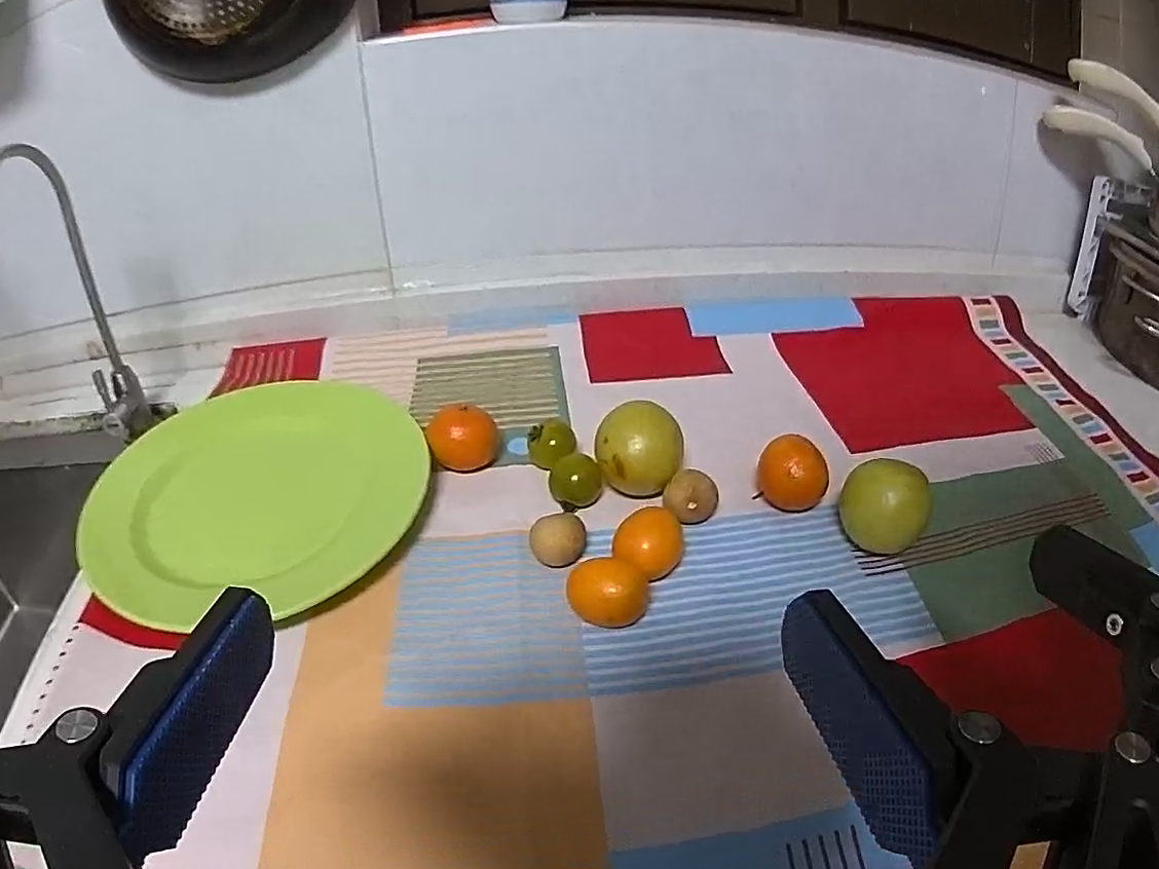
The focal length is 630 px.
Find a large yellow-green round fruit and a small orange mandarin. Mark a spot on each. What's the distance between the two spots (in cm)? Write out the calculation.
Large yellow-green round fruit: pixel (639, 431), depth ≈ 32.2 cm
Small orange mandarin: pixel (460, 437), depth ≈ 35.6 cm
Gap in the image plane ≈ 9.5 cm
Depth gap = 35.6 - 32.2 = 3.4 cm
Total distance = √(gap in the image plane² + depth gap²) = √(9.5² + 3.4²) = 10.1 cm
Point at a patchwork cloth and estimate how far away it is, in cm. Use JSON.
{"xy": [433, 766], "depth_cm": 21.5}
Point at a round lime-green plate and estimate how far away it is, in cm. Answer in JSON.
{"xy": [250, 504], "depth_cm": 34.6}
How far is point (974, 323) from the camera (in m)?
0.47
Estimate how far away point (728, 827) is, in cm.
18.5
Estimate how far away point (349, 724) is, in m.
0.23
